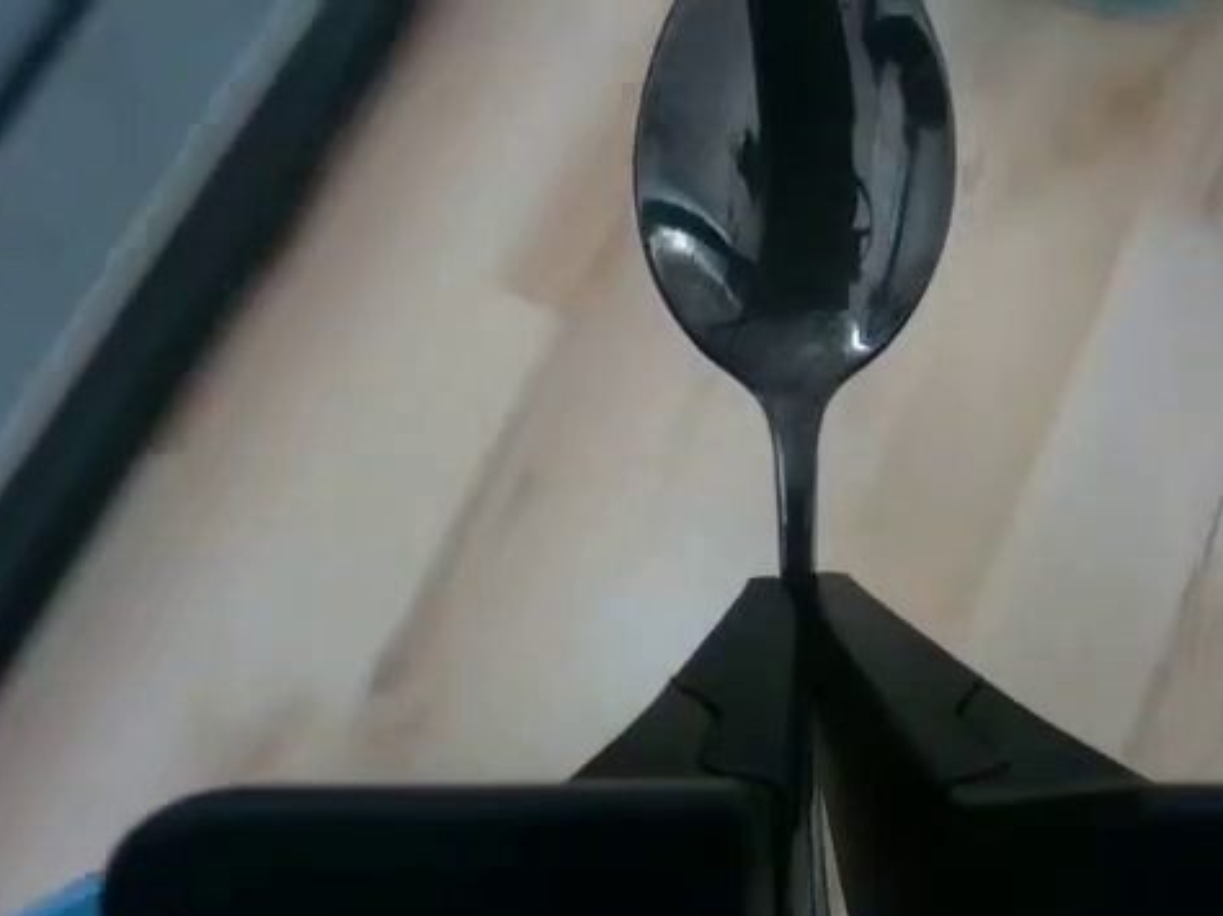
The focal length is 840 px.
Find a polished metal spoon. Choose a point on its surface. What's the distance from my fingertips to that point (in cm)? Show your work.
Where the fingertips would meet: pixel (807, 619), depth ≈ 11.0 cm
Polished metal spoon: pixel (793, 194), depth ≈ 10.0 cm
Forward = object depth - fingertip depth = 10.0 - 11.0 = -1.0 cm
Right of the fingertips ≈ -0.3 cm
Down from the fingertips ≈ -5.2 cm
Distance = sqrt(forward^2 + right^2 + down^2) = sqrt((-1.0)^2 + (-0.3)^2 + (-5.2)^2) = 5.3 cm
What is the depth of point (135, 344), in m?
0.23
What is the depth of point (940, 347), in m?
0.22
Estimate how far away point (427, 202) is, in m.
0.25
